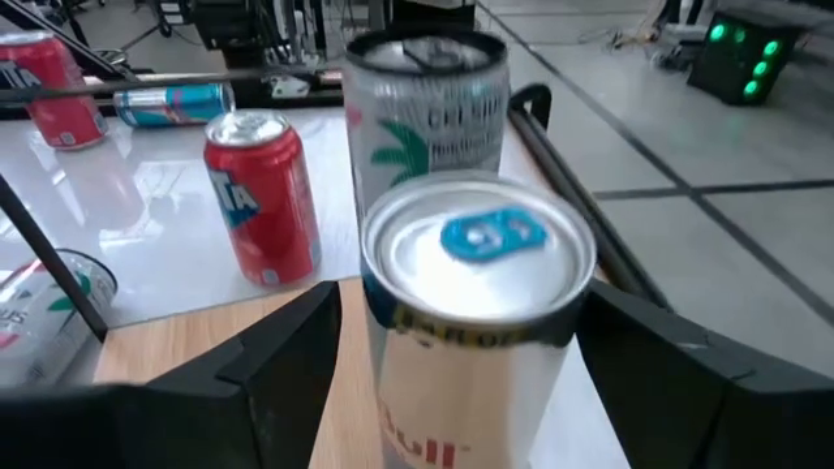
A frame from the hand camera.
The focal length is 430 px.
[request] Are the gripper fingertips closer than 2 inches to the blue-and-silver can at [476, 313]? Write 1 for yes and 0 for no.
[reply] 1
